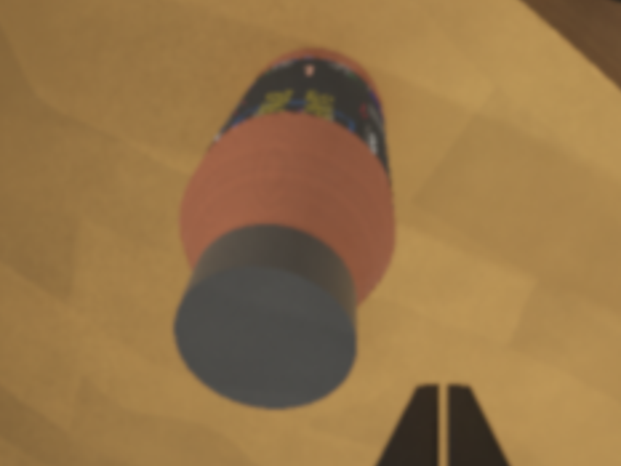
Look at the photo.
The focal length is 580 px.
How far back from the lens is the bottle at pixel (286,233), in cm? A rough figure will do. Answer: Depth: 9 centimetres.
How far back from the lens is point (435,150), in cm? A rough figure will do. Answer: Depth: 19 centimetres.
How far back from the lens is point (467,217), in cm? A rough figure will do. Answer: Depth: 21 centimetres.
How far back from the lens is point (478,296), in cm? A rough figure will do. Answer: Depth: 22 centimetres.
